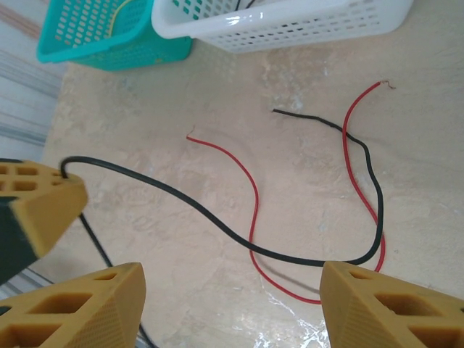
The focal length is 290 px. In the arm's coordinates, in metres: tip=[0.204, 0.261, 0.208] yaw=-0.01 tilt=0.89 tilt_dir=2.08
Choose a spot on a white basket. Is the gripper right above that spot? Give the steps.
White basket: at (272, 22)
Where the gripper would land: (348, 261)
Gap right in the image ≈ -0.018 m
Gap up in the image ≈ 0.183 m
Image right, in the arm's axes = (cos(yaw), sin(yaw)) = (cos(-0.01), sin(-0.01)) = (1.000, -0.010)
Image up, in the arm's axes = (-sin(yaw), cos(yaw)) = (0.010, 1.000)
Move = gap right · image right + gap up · image up = -0.018 · (1.000, -0.010) + 0.183 · (0.010, 1.000) = (-0.016, 0.183) m
New position = tip + move = (0.204, 0.261) + (-0.016, 0.183) = (0.188, 0.444) m
Length of the move = √((-0.016)² + 0.183²) = 0.184 m
Lined up (within 0.02 m)? 0.184 ≥ 0.02, so no
